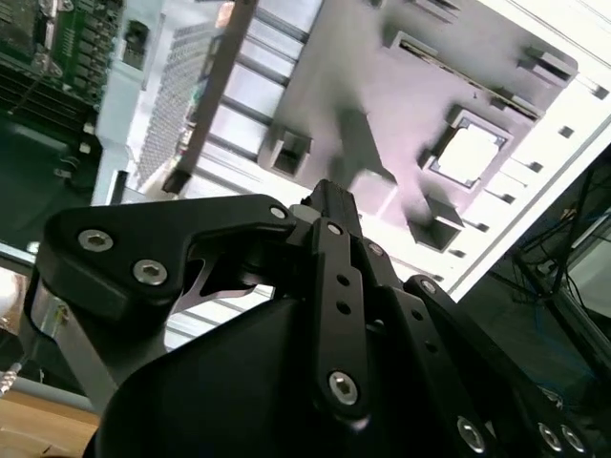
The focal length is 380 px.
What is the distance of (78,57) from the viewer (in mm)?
313

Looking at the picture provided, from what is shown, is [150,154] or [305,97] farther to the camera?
[305,97]

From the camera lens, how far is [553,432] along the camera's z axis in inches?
3.17

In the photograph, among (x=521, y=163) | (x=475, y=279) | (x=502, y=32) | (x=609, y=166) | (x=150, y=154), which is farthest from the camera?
(x=609, y=166)

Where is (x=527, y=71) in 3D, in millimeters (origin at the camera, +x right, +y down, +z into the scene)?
(189, -132, 317)

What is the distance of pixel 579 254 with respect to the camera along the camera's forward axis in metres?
1.256

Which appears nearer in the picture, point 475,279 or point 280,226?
point 280,226

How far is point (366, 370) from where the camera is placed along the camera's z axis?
71 millimetres

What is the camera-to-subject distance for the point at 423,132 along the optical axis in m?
0.351

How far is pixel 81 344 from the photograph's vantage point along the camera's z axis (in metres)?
0.071

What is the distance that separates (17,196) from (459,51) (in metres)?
0.363

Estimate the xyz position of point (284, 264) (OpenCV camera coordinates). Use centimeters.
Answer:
(-0.6, 1.2, 11.4)

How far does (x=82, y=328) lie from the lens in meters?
0.071

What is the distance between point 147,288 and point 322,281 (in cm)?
4.0

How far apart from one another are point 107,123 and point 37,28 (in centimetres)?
19.6

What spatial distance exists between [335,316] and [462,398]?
1.17 inches

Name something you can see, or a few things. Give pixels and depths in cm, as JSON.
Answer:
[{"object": "tray", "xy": [382, 77], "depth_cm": 32.7}, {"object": "cpu", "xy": [471, 154], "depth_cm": 34.2}]

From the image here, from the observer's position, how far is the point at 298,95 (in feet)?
1.110
